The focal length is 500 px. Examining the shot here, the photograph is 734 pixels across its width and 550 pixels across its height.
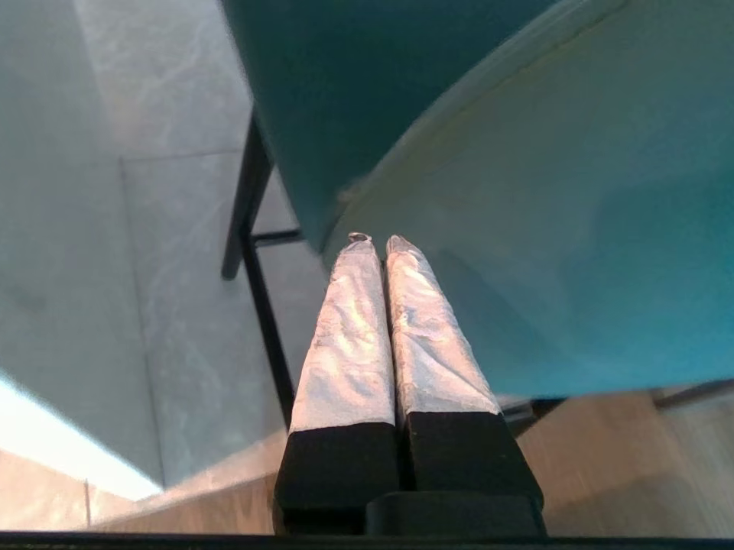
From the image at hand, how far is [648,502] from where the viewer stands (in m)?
0.861

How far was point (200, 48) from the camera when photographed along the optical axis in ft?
3.660

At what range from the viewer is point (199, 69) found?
1.083 meters

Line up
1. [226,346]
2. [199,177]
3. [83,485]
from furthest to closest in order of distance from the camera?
[199,177], [226,346], [83,485]

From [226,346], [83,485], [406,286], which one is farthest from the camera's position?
[226,346]

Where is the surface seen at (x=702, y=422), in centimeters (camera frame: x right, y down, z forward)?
(62.5, 27.7, 96.1)

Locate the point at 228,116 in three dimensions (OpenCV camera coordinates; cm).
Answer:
(-29.4, -33.8, 104.5)

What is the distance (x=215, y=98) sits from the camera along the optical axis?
105.8cm

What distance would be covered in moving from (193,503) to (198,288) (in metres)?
0.339

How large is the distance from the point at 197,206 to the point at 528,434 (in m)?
0.719

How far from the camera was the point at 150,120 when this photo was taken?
0.993 metres

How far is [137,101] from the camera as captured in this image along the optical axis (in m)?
1.005

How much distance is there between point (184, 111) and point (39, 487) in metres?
0.741

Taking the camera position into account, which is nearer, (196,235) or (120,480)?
(120,480)

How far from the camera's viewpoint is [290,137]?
0.281 m

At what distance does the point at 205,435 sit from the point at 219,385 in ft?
0.258

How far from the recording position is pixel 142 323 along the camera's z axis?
78.5 centimetres

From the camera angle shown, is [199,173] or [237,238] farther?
[199,173]

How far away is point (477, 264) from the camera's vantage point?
17.4 centimetres

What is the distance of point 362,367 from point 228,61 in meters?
1.179

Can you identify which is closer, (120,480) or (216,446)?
(120,480)

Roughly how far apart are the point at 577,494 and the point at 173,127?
1.012 metres

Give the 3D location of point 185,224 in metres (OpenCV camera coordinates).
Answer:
(-0.334, -0.094, 0.896)
